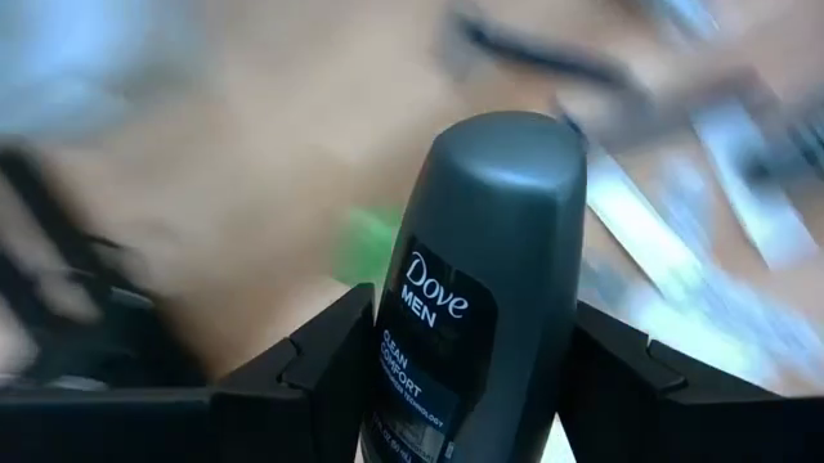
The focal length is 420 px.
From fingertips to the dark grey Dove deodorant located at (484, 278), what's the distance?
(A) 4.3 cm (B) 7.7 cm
(A)

